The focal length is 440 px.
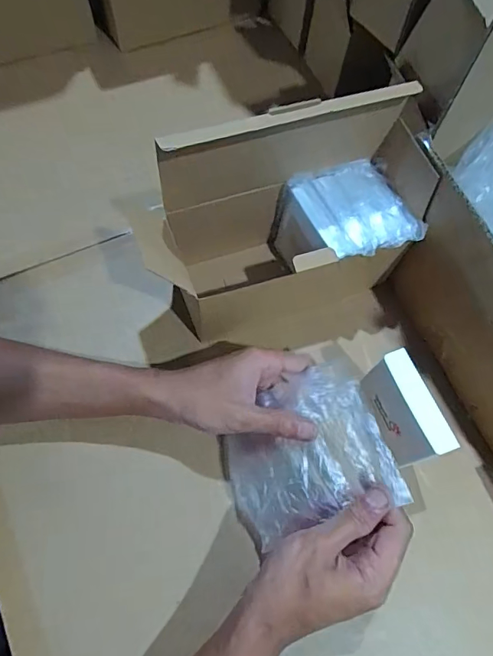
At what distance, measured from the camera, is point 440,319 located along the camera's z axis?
44.2 cm

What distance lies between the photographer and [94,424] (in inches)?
15.73

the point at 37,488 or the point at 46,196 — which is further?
the point at 46,196

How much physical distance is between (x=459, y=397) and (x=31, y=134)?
566 mm

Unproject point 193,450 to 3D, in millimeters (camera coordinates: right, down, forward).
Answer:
(-48, 112, 398)

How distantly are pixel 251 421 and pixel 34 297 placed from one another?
0.26 metres

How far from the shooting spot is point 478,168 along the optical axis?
36.9 centimetres

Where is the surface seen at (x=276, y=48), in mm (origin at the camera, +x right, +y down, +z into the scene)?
(42, -387, 606)

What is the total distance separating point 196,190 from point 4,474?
297mm

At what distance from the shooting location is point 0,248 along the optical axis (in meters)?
0.47

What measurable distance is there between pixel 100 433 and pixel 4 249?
0.747ft

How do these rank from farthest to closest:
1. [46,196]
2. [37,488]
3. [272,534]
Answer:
[46,196], [37,488], [272,534]

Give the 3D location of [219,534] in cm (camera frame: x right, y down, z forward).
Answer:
(-2.3, 17.6, 37.3)

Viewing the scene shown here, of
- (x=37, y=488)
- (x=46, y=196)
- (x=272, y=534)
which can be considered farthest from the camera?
(x=46, y=196)

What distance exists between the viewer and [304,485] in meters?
0.34

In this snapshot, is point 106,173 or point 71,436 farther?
point 106,173

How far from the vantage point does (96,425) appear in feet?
1.31

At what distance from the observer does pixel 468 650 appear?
35.4 centimetres

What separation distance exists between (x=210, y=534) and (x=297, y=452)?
110 millimetres

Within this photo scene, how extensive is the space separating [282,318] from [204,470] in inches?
6.71

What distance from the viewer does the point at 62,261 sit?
46.3cm

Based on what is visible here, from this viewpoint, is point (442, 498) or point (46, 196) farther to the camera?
point (46, 196)

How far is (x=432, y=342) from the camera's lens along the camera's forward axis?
455 millimetres
